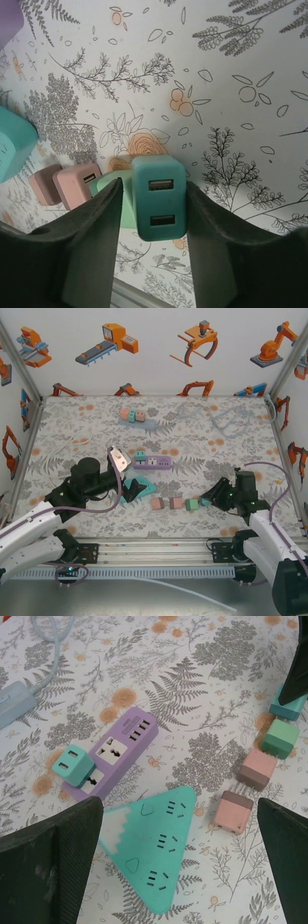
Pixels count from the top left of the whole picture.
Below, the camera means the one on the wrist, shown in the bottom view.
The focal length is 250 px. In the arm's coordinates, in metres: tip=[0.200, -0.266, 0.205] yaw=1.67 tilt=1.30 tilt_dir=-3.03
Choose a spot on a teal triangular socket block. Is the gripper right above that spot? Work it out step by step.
Teal triangular socket block: at (156, 850)
Spot straight below the gripper: (185, 844)
Offset right in the picture ≈ -0.034 m
Offset up in the picture ≈ -0.008 m
Picture right, in the arm's axes = (cos(yaw), sin(yaw)) = (cos(1.67), sin(1.67)) = (-0.099, 0.995)
Picture up, in the arm's axes = (-sin(yaw), cos(yaw)) = (-0.995, -0.099)
Move = offset right * picture right + offset up * picture up = -0.034 * (-0.099, 0.995) + (-0.008) * (-0.995, -0.099) = (0.011, -0.033) m
Target = tip + move = (0.200, -0.266) + (0.011, -0.033) = (0.211, -0.299) m
Distance to move = sqrt(0.011^2 + (-0.033)^2) = 0.035 m
Lined up (within 0.02 m)? 0.035 >= 0.02, so no
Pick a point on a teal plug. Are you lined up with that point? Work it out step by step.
Teal plug: at (73, 765)
Spot straight below the gripper: (185, 844)
Offset right in the picture ≈ -0.130 m
Offset up in the picture ≈ 0.082 m
Picture right, in the arm's axes = (cos(yaw), sin(yaw)) = (cos(1.67), sin(1.67)) = (-0.099, 0.995)
Picture up, in the arm's axes = (-sin(yaw), cos(yaw)) = (-0.995, -0.099)
Move = offset right * picture right + offset up * picture up = -0.130 * (-0.099, 0.995) + 0.082 * (-0.995, -0.099) = (-0.069, -0.137) m
Target = tip + move = (0.200, -0.266) + (-0.069, -0.137) = (0.131, -0.403) m
Distance to move = sqrt((-0.069)^2 + (-0.137)^2) = 0.153 m
Lined up (within 0.02 m)? 0.153 >= 0.02, so no
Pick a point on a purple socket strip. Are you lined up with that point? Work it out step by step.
Purple socket strip: at (118, 747)
Spot straight below the gripper: (185, 844)
Offset right in the picture ≈ -0.094 m
Offset up in the picture ≈ 0.130 m
Picture right, in the arm's axes = (cos(yaw), sin(yaw)) = (cos(1.67), sin(1.67)) = (-0.099, 0.995)
Picture up, in the arm's axes = (-sin(yaw), cos(yaw)) = (-0.995, -0.099)
Move = offset right * picture right + offset up * picture up = -0.094 * (-0.099, 0.995) + 0.130 * (-0.995, -0.099) = (-0.120, -0.106) m
Target = tip + move = (0.200, -0.266) + (-0.120, -0.106) = (0.080, -0.372) m
Distance to move = sqrt((-0.120)^2 + (-0.106)^2) = 0.160 m
Lined up (within 0.02 m)? 0.160 >= 0.02, so no
